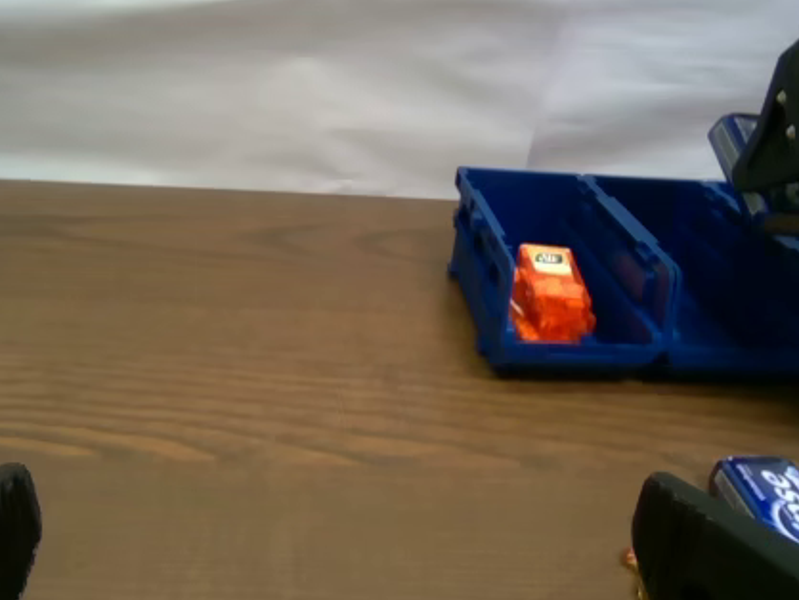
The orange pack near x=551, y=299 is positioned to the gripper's right.
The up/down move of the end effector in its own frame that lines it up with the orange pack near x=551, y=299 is 11.3 cm down.
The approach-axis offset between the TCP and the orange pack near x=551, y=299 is 28.6 cm.
